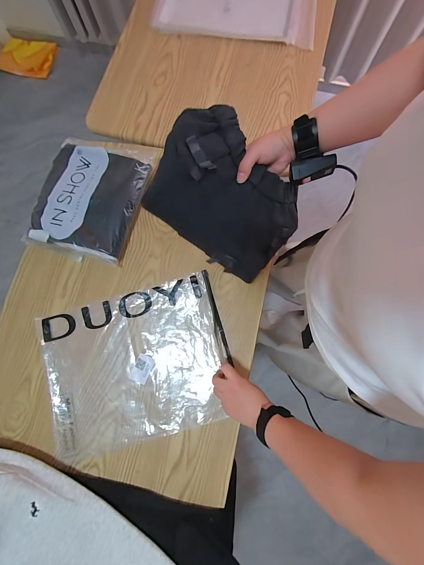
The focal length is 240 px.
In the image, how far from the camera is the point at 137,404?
1.701 ft

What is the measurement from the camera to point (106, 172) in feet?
1.886

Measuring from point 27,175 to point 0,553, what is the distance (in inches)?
69.69

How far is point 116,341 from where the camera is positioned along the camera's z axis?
54.8 centimetres

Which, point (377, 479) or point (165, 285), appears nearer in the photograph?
point (377, 479)

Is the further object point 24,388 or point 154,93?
point 154,93

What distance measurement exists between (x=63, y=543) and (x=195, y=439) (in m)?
0.283

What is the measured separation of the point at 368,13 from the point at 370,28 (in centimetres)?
8.2

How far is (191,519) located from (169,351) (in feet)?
1.053

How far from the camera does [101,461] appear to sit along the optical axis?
0.502 metres

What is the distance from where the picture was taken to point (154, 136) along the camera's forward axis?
25.41 inches

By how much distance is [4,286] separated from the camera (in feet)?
4.426

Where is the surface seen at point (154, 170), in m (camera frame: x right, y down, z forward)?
(-0.145, -0.285, 0.608)

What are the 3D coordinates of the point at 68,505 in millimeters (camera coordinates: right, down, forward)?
(-265, 414, 444)

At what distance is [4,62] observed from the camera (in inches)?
61.22

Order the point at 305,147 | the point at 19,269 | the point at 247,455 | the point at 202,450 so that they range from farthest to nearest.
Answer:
the point at 247,455
the point at 19,269
the point at 202,450
the point at 305,147

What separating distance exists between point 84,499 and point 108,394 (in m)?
0.180

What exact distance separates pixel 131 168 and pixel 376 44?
1.516m

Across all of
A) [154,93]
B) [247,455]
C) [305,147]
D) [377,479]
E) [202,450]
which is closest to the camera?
[377,479]

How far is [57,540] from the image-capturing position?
0.433m

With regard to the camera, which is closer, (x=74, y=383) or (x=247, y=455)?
(x=74, y=383)

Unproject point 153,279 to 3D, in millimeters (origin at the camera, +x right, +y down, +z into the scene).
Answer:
(-140, -7, 574)

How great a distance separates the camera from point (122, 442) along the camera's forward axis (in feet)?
1.662
